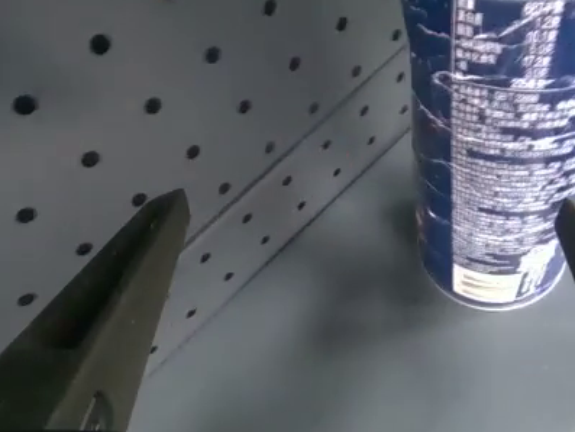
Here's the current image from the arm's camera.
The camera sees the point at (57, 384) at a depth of 2.9 in.
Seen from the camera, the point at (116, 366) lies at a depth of 3.5 in.
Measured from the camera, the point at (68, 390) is 2.9 in away.
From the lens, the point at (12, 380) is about 3.0 in away.
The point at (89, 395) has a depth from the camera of 3.1 in.
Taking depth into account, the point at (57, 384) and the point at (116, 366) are 0.6 in apart.
